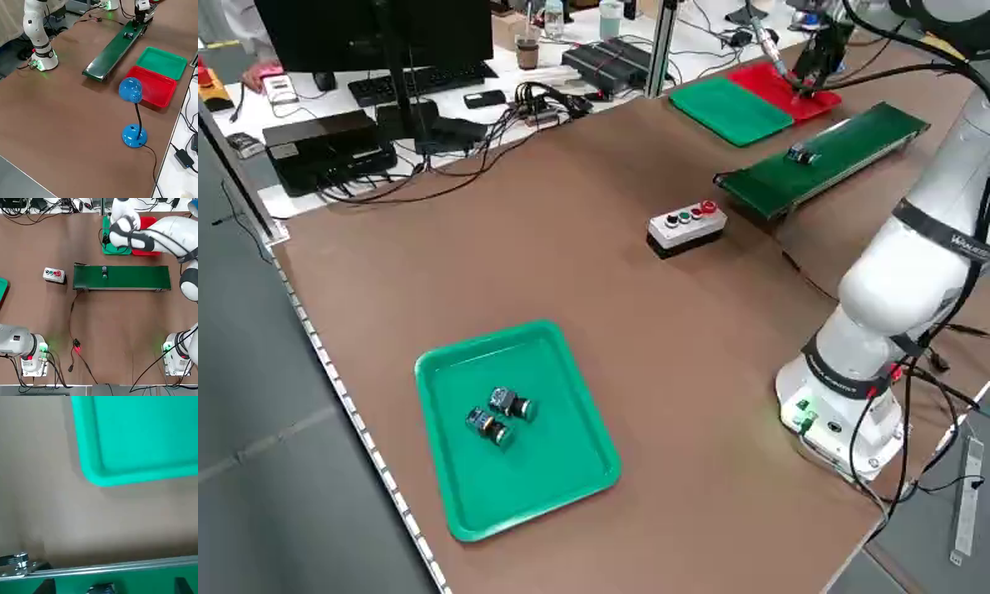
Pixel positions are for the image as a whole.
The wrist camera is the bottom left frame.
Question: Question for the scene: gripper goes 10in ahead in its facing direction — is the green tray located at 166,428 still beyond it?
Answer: No.

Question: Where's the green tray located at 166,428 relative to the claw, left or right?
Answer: right

